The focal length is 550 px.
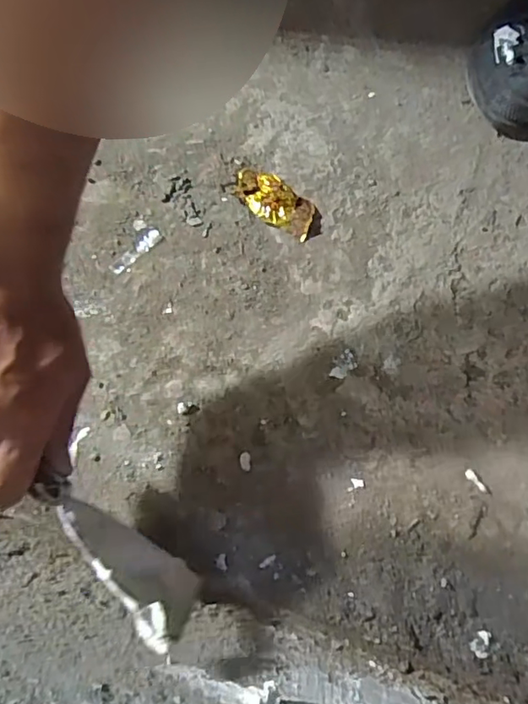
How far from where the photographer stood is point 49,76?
28.71 inches

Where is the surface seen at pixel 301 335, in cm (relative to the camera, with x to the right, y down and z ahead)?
(3.0, -1.4, 44.1)

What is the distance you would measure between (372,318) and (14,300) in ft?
0.859

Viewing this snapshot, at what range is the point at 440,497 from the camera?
0.420 metres

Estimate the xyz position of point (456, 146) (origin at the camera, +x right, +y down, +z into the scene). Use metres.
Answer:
(0.166, -0.177, 0.455)

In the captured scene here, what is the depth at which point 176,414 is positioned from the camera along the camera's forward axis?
434mm

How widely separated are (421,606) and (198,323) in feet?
0.883

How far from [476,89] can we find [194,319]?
300 millimetres

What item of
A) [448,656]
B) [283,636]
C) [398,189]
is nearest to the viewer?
[283,636]

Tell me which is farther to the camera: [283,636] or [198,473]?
[198,473]

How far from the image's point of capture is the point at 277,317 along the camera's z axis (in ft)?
1.452

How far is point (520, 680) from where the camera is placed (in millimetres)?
393

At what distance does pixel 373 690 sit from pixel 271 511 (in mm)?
136

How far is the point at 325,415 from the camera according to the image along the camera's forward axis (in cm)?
43.1

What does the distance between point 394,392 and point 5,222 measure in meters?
0.297

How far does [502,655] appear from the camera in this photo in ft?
1.313

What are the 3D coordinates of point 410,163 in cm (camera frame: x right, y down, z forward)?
(12.5, -16.1, 45.4)

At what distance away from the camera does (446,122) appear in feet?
1.506

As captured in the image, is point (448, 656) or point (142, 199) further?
point (142, 199)

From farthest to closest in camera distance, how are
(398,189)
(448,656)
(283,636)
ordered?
(398,189)
(448,656)
(283,636)

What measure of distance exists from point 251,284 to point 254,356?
0.193 feet

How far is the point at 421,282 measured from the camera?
1.442 feet
